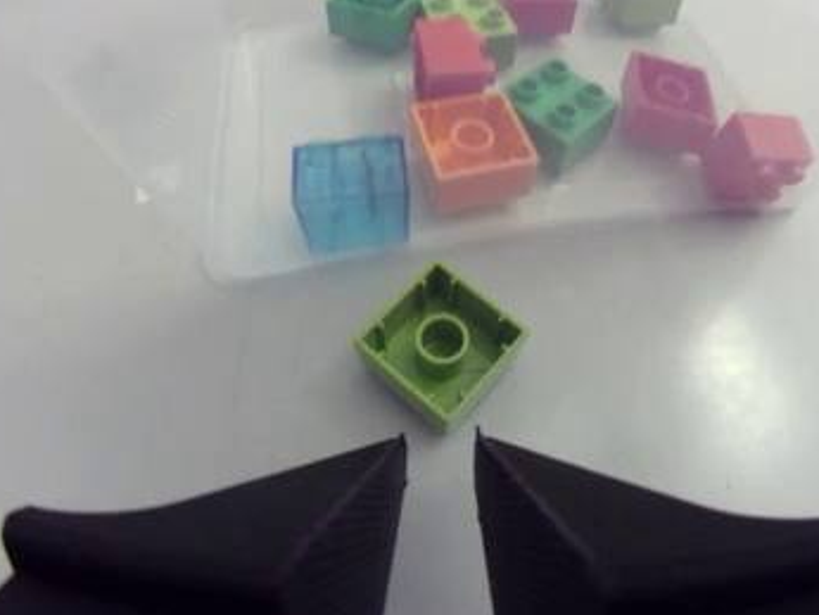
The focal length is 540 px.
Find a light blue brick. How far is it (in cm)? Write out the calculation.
Position in the image: (347, 172)
Edge pixels: (292, 200), (406, 189)
Apparent size = √((406 - 292)² + (200 - 189)²) = 115 px
True size ≈ 3.1 cm
Depth = focal length · true size / apparent size = 540 · 3.1 / 115 = 14.6 cm
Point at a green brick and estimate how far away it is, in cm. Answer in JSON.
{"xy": [442, 343], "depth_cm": 14.0}
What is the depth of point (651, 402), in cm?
14.9
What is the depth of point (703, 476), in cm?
13.9
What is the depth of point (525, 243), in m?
0.170
